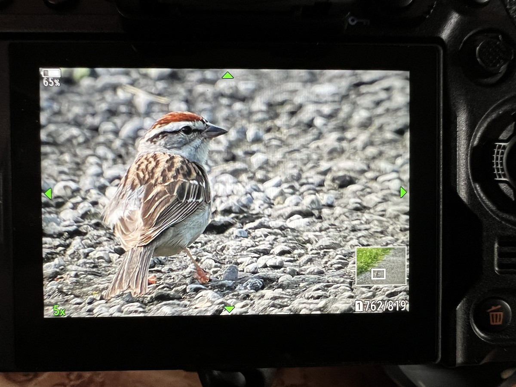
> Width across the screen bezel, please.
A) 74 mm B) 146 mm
A
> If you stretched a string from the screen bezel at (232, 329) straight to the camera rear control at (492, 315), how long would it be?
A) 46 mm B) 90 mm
A
